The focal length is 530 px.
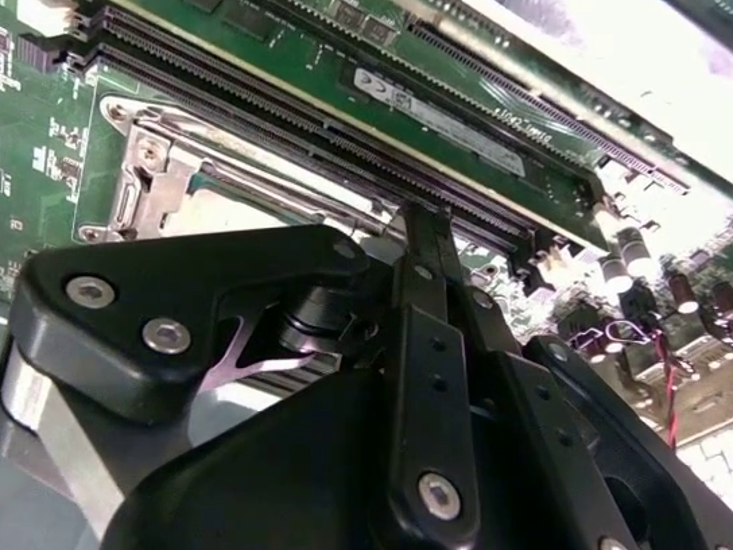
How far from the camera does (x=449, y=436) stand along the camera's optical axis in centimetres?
7.3

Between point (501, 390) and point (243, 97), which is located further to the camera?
point (243, 97)

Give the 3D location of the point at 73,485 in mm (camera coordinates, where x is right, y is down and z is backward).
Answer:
(-39, 28, -71)

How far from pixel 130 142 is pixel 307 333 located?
3.39 inches

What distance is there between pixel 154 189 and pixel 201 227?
0.059ft

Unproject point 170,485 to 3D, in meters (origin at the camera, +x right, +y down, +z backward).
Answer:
(-0.021, 0.023, -0.058)

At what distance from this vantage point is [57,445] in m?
0.073

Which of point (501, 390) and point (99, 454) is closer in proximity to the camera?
point (99, 454)

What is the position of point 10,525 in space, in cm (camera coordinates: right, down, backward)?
(-12.1, 8.5, -18.2)

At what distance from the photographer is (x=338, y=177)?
0.158 metres

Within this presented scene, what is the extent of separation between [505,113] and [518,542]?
10.7 centimetres

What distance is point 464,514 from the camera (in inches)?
2.46

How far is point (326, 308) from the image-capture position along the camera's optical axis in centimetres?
10.9

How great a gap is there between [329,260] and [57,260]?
0.159 feet

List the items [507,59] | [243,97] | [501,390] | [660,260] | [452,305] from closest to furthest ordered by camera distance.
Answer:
[507,59], [501,390], [452,305], [243,97], [660,260]

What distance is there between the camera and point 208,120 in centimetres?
14.9

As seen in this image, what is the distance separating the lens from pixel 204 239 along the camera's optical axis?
0.095m

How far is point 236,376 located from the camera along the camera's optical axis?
0.327ft

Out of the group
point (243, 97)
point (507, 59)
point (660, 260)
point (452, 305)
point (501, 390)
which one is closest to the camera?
point (507, 59)

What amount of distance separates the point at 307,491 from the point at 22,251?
0.605ft

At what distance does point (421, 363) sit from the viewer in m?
0.084

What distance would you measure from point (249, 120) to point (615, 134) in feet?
0.341
